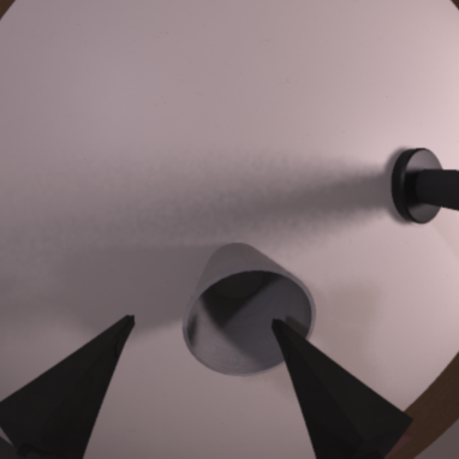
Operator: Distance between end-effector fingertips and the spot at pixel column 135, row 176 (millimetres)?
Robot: The spot at pixel column 135, row 176 is located 152 mm from the end effector's fingertips.
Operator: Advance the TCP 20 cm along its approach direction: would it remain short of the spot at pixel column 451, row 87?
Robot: No
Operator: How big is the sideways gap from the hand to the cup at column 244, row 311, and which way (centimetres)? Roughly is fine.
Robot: The lateral move that lines the hand up with the cup at column 244, row 311 is 4 cm right.
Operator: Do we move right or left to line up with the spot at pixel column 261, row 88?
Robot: With respect to the fingers, the spot at pixel column 261, row 88 is located on the right.
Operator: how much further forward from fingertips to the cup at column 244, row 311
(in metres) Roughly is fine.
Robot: Along the tool axis, the cup at column 244, row 311 sits beyond the tool tip by 0.08 m.
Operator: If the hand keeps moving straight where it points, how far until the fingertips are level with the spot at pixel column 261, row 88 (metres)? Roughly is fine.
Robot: Along the tool axis, the spot at pixel column 261, row 88 sits beyond the tool tip by 0.09 m.
